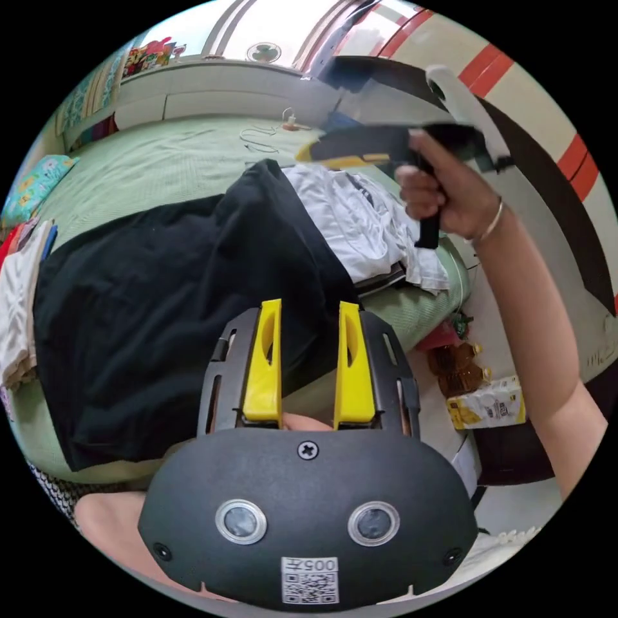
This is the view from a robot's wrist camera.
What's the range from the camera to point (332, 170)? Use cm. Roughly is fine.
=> 40 centimetres
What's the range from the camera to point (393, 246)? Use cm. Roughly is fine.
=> 35 centimetres
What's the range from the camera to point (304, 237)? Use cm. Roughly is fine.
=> 29 centimetres
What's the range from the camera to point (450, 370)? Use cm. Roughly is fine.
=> 104 centimetres
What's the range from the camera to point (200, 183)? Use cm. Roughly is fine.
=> 34 centimetres
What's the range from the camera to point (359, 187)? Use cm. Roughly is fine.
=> 43 centimetres
